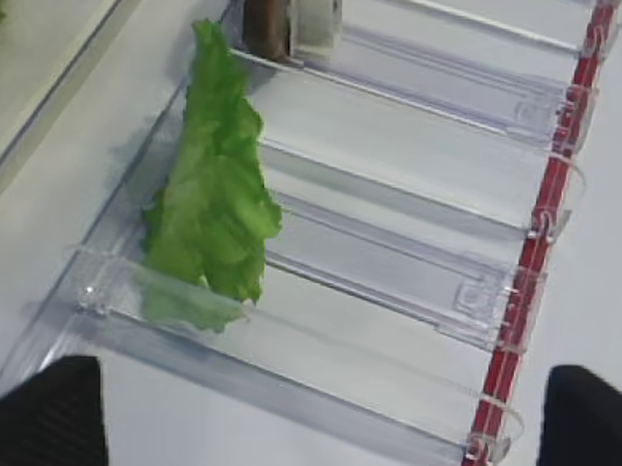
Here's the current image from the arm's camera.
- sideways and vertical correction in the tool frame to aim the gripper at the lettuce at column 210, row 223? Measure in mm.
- left by 42 mm; down by 28 mm
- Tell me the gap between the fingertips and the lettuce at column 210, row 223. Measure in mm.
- 162 mm
